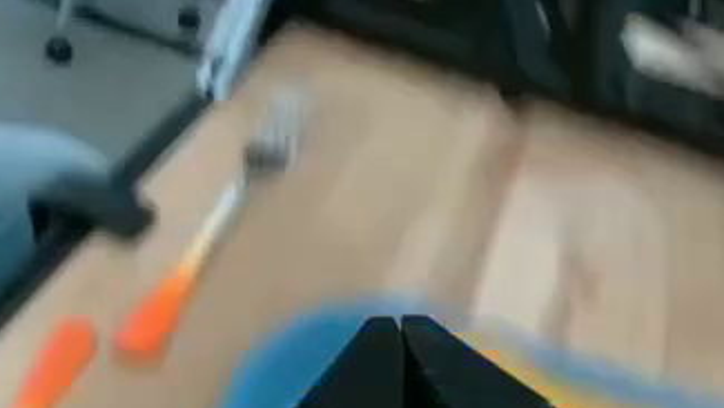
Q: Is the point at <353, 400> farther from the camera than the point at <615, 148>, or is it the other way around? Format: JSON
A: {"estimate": "point at <615, 148>"}
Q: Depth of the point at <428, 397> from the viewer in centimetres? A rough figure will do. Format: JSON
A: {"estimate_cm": 8}
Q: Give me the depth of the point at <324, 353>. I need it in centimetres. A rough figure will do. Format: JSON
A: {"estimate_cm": 30}
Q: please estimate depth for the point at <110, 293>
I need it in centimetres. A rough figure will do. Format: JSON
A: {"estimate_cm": 32}
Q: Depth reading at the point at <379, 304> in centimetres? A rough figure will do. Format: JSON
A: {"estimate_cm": 35}
